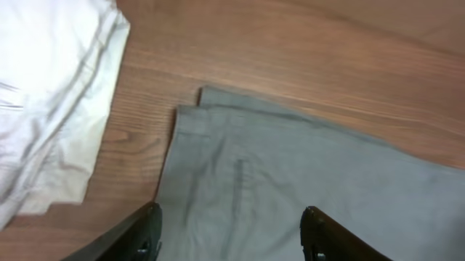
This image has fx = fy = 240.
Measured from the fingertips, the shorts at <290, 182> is 26.4 cm away.
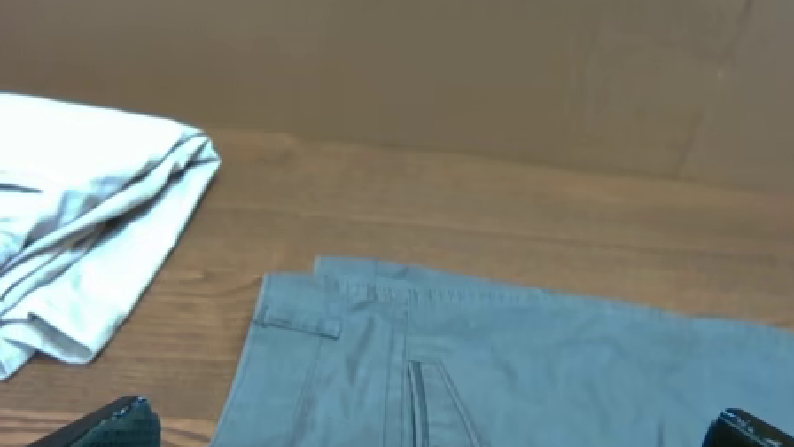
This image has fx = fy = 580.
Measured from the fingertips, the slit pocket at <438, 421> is 22.1 cm away.
